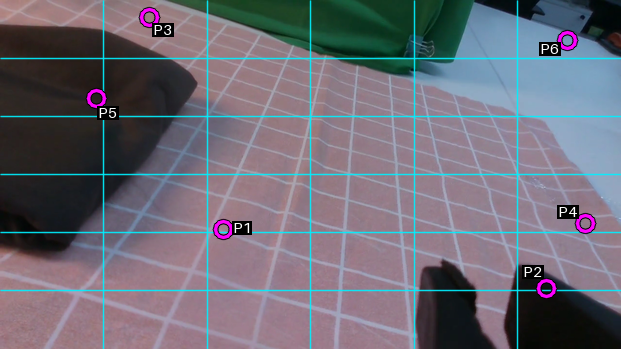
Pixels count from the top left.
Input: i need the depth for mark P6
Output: 117.3 cm.
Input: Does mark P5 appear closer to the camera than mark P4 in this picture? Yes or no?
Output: Yes.
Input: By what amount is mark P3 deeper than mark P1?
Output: 25.4 cm.
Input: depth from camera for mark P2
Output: 9.5 cm.
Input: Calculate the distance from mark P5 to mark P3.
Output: 26.1 cm.
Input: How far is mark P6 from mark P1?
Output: 119.5 cm.
